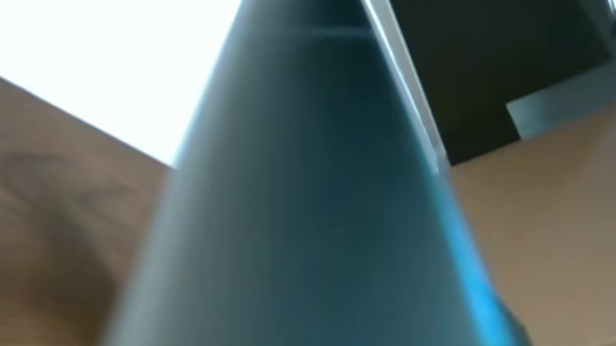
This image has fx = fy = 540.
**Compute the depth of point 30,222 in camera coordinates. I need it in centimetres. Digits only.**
50.8

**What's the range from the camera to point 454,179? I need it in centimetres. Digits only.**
113.1

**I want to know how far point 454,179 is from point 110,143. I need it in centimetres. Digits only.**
71.8

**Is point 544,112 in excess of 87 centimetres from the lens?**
yes

